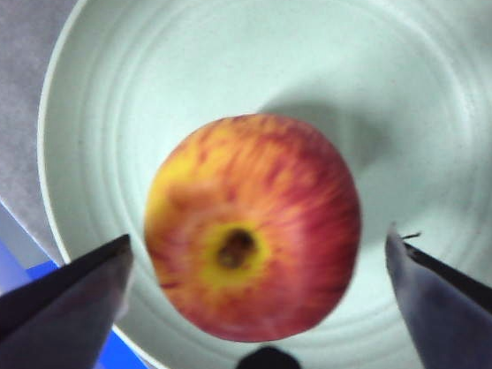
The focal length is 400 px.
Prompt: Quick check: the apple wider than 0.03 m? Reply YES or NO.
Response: YES

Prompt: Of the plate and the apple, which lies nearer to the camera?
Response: The apple

